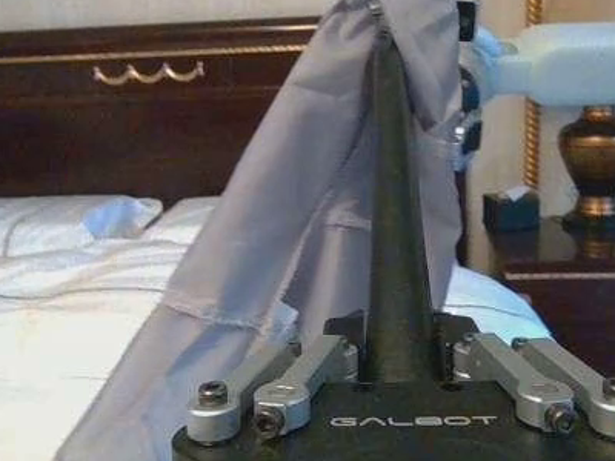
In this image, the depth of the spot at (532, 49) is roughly 0.60 meters.
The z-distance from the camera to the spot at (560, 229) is 1.60 meters.
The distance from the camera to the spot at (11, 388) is 0.87 meters.
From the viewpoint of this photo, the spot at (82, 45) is 1.87 meters away.
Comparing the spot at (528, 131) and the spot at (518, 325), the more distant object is the spot at (528, 131).
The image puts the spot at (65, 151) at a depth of 1.97 meters.
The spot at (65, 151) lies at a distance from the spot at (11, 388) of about 1.26 meters.
